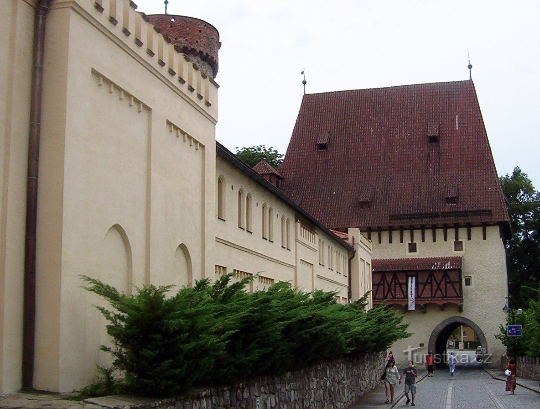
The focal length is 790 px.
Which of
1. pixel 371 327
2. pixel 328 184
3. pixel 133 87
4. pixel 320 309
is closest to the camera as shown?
pixel 133 87

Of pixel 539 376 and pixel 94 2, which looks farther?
pixel 539 376

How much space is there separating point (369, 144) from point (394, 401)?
125 ft

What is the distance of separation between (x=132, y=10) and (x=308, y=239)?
2140 centimetres

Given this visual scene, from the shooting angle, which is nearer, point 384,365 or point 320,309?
point 320,309

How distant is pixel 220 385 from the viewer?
1161 centimetres

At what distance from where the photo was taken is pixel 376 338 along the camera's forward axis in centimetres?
2673

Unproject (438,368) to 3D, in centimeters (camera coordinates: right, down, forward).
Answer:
(1222, 1186, 5741)

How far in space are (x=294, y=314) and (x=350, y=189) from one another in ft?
154

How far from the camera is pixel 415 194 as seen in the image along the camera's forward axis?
190ft

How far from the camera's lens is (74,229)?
1005 cm

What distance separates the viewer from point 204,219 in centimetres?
1500

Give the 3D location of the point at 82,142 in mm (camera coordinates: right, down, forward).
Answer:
(-2469, -819, 10414)

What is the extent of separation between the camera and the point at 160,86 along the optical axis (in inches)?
514

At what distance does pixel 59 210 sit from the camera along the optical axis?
32.0ft

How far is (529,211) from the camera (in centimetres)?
7031

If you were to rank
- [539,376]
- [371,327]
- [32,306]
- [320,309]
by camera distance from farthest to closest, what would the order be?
[539,376]
[371,327]
[320,309]
[32,306]

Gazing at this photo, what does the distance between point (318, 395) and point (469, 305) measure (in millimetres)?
39028

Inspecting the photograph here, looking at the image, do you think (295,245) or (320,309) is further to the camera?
(295,245)

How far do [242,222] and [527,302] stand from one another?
1882 inches

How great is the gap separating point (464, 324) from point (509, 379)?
26332 millimetres

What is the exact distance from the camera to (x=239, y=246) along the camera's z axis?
22.8 m

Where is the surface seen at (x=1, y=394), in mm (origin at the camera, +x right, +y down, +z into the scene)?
(-3014, 2130, 8875)
